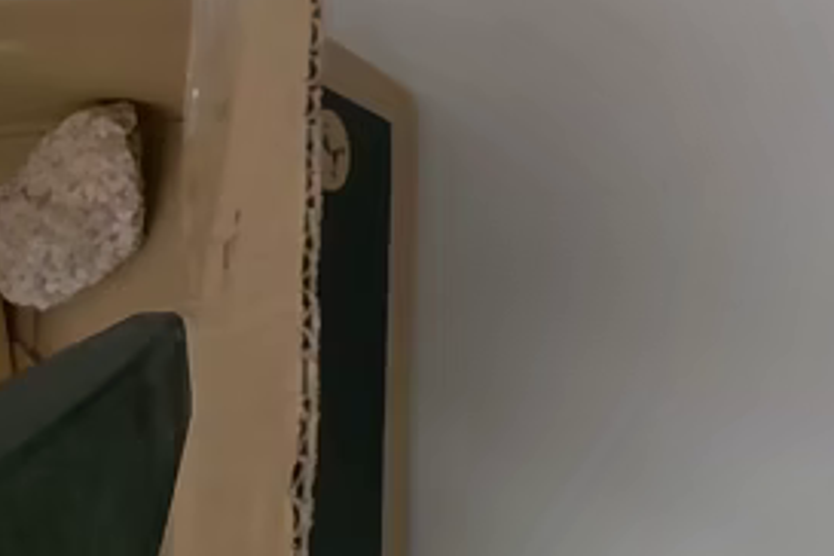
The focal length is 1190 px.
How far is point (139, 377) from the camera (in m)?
0.092
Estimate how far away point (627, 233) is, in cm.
32.9
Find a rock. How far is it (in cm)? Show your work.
Pixel: (62, 224)
Opposite edges: (62, 123), (62, 300)
Apparent size = 300 - 123 = 177 px
Real size ≈ 5.6 cm
Depth = focal length · real size / apparent size = 1190 · 5.6 / 177 = 37.6 cm
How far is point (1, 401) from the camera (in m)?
0.084
